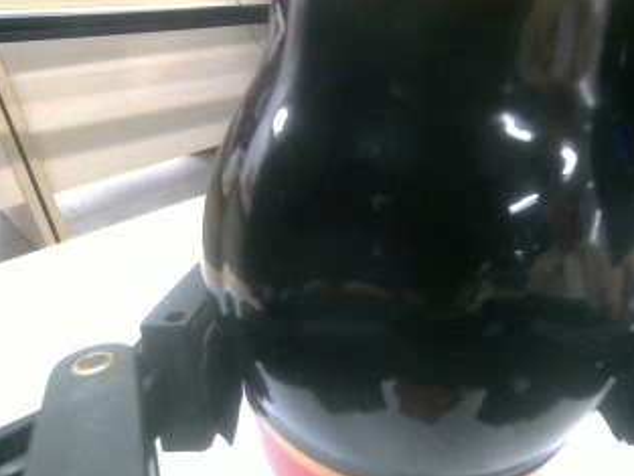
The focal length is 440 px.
Input: Estimate depth: the spot at (x=229, y=106). Tell me briefly.
Output: The spot at (x=229, y=106) is at a depth of 65.6 inches.
Input: Estimate depth: the spot at (x=3, y=102). Tell me briefly.
Output: The spot at (x=3, y=102) is at a depth of 46.5 inches.
Input: Estimate depth: the spot at (x=227, y=272). Tell me briefly.
Output: The spot at (x=227, y=272) is at a depth of 2.7 inches.
Input: Estimate depth: the spot at (x=100, y=347). Tell me briefly.
Output: The spot at (x=100, y=347) is at a depth of 2.9 inches.
Input: Estimate depth: the spot at (x=112, y=199). Tell me briefly.
Output: The spot at (x=112, y=199) is at a depth of 70.2 inches.
Input: Estimate depth: the spot at (x=205, y=134). Tell me briefly.
Output: The spot at (x=205, y=134) is at a depth of 64.4 inches.
Input: So how far is the spot at (x=3, y=102) from the spot at (x=229, y=106)? Tell me briefly.
Output: The spot at (x=229, y=106) lies at a distance from the spot at (x=3, y=102) of about 27.1 inches.
